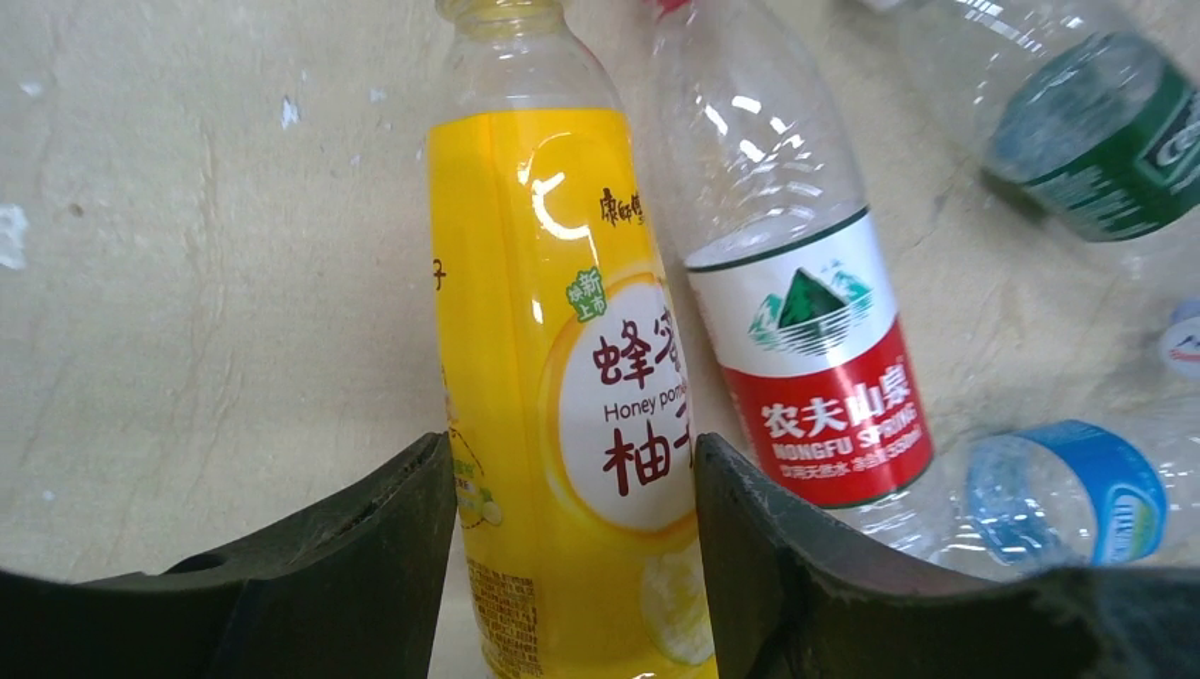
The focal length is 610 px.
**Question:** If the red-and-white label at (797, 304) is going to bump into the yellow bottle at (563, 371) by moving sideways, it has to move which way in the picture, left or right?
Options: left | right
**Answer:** left

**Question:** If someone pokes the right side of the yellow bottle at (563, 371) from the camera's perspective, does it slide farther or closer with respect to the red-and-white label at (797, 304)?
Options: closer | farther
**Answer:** farther

